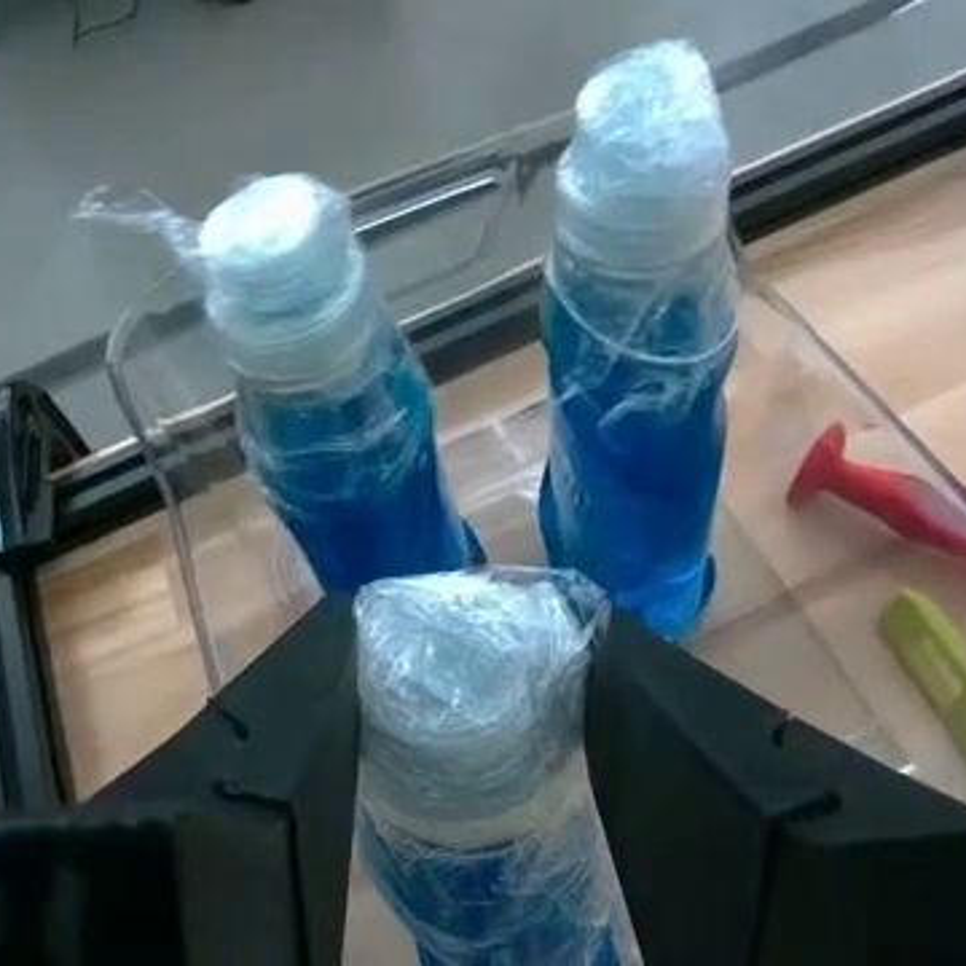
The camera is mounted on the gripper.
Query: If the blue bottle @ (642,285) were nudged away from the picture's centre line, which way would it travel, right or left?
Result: right
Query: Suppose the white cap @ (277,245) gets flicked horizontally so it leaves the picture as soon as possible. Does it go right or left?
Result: left
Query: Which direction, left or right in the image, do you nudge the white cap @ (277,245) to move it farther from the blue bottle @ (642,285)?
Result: left
